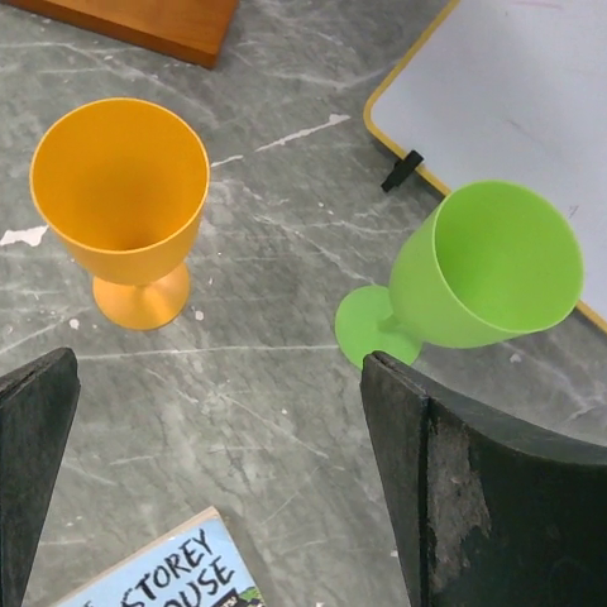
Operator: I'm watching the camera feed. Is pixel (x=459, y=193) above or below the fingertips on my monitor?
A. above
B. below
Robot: A
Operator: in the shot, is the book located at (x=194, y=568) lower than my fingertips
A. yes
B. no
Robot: A
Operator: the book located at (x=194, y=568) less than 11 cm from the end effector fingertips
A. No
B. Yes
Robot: A
